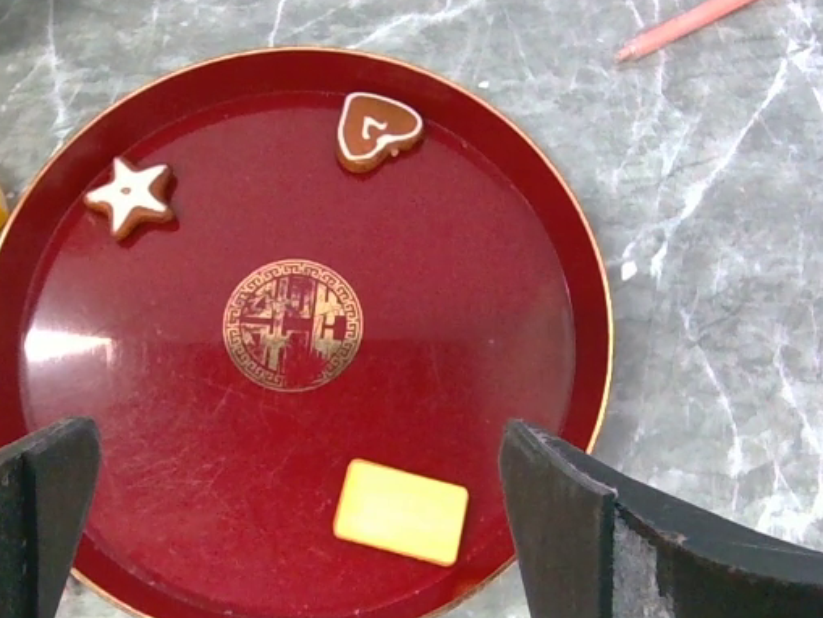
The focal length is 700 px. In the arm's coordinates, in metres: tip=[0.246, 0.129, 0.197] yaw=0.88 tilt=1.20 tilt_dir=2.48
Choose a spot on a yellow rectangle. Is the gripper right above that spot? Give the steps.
Yellow rectangle: pixel (400, 512)
Spot straight below the gripper: (342, 515)
Gap right in the picture ≈ 0.026 m
Gap up in the picture ≈ 0.002 m
Picture right, in the arm's axes = (cos(yaw), sin(yaw)) = (cos(0.88), sin(0.88)) = (0.637, 0.771)
Picture up, in the arm's axes = (-sin(yaw), cos(yaw)) = (-0.771, 0.637)
Move = gap right * picture right + gap up * picture up = 0.026 * (0.637, 0.771) + 0.002 * (-0.771, 0.637) = (0.015, 0.021) m
Goal = tip + move = (0.246, 0.129) + (0.015, 0.021) = (0.261, 0.150) m
Distance to move = sqrt(0.015^2 + 0.021^2) = 0.026 m
Lined up (within 0.02 m)? 0.026 >= 0.02, so no
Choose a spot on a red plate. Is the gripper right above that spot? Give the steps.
Red plate: pixel (442, 270)
Spot straight below the gripper: (342, 515)
Gap right in the picture ≈ 0.051 m
Gap up in the picture ≈ 0.124 m
Picture right, in the arm's axes = (cos(yaw), sin(yaw)) = (cos(0.88), sin(0.88)) = (0.637, 0.771)
Picture up, in the arm's axes = (-sin(yaw), cos(yaw)) = (-0.771, 0.637)
Move = gap right * picture right + gap up * picture up = 0.051 * (0.637, 0.771) + 0.124 * (-0.771, 0.637) = (-0.063, 0.118) m
Goal = tip + move = (0.246, 0.129) + (-0.063, 0.118) = (0.183, 0.247) m
Distance to move = sqrt((-0.063)^2 + 0.118^2) = 0.134 m
Lined up (within 0.02 m)? 0.134 >= 0.02, so no
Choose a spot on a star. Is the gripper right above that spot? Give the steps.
Star: pixel (128, 198)
Spot straight below the gripper: (342, 515)
Gap right in the picture ≈ -0.111 m
Gap up in the picture ≈ 0.163 m
Picture right, in the arm's axes = (cos(yaw), sin(yaw)) = (cos(0.88), sin(0.88)) = (0.637, 0.771)
Picture up, in the arm's axes = (-sin(yaw), cos(yaw)) = (-0.771, 0.637)
Move = gap right * picture right + gap up * picture up = -0.111 * (0.637, 0.771) + 0.163 * (-0.771, 0.637) = (-0.196, 0.018) m
Goal = tip + move = (0.246, 0.129) + (-0.196, 0.018) = (0.050, 0.147) m
Distance to move = sqrt((-0.196)^2 + 0.018^2) = 0.197 m
Lined up (within 0.02 m)? 0.197 >= 0.02, so no
